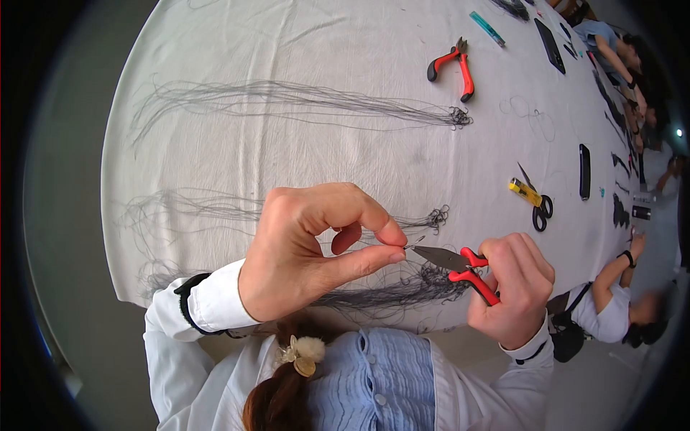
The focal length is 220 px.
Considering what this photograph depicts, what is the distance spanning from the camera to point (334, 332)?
264 mm

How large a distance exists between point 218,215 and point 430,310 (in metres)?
0.303

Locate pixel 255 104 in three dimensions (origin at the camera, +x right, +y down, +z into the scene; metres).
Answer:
(-0.119, -0.129, 0.208)

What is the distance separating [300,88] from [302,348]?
27.0 centimetres

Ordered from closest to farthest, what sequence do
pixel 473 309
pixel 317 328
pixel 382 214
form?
pixel 382 214 < pixel 473 309 < pixel 317 328

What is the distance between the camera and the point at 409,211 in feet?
0.845

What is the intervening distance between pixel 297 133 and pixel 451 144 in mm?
187

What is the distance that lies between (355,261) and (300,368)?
4.45 inches

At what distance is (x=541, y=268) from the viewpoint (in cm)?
12.5

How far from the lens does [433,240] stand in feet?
0.882

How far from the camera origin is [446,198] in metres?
0.264

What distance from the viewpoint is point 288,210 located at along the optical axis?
0.106 meters

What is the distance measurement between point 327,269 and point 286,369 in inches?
4.07

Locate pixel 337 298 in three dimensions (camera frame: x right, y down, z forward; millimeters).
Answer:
(-27, 98, 256)

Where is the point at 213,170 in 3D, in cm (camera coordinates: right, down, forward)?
(-17.0, -5.5, 21.2)

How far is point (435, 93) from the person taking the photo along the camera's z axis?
241mm

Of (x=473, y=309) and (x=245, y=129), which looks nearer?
(x=473, y=309)

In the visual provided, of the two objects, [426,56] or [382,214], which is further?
[426,56]

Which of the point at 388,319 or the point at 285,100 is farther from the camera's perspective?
the point at 388,319

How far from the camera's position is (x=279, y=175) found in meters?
0.227

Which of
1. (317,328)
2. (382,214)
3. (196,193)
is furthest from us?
(317,328)

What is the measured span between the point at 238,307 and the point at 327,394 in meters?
0.102

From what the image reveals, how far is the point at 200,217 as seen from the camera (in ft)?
0.710
